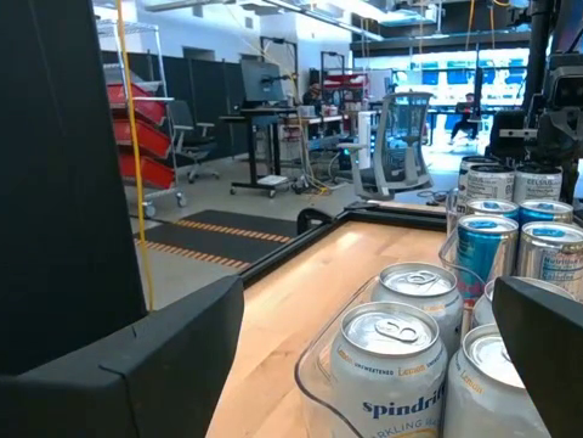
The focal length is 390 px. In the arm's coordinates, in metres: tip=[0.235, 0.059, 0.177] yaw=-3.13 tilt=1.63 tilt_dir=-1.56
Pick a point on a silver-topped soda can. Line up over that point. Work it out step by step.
Silver-topped soda can: at (418, 285)
Going straight down, the gripper lands: below the picture
Gap right in the picture ≈ 0.039 m
Gap up in the picture ≈ 0.142 m
Picture right, in the arm's axes = (cos(yaw), sin(yaw)) = (cos(-3.13), sin(-3.13)) = (-1.000, -0.012)
Picture up, in the arm's axes = (-sin(yaw), cos(yaw)) = (0.012, -1.000)
Move = gap right × picture right + gap up × picture up = 0.039 × (-1.000, -0.012) + 0.142 × (0.012, -1.000) = (-0.037, -0.142) m
New position = tip + move = (0.235, 0.059) + (-0.037, -0.142) = (0.198, -0.083) m
Distance to move = √((-0.037)² + (-0.142)²) = 0.147 m
Already lined up (within 0.02 m)? 0.147 ≥ 0.02, so no
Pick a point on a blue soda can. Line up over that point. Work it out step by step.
Blue soda can: at (486, 250)
Going straight down, the gripper lands: below the picture
Gap right in the picture ≈ 0.114 m
Gap up in the picture ≈ 0.224 m
Picture right, in the arm's axes = (cos(yaw), sin(yaw)) = (cos(-3.13), sin(-3.13)) = (-1.000, -0.012)
Picture up, in the arm's axes = (-sin(yaw), cos(yaw)) = (0.012, -1.000)
Move = gap right × picture right + gap up × picture up = 0.114 × (-1.000, -0.012) + 0.224 × (0.012, -1.000) = (-0.111, -0.225) m
New position = tip + move = (0.235, 0.059) + (-0.111, -0.225) = (0.124, -0.166) m
Distance to move = √((-0.111)² + (-0.225)²) = 0.251 m
Already lined up (within 0.02 m)? 0.251 ≥ 0.02, so no
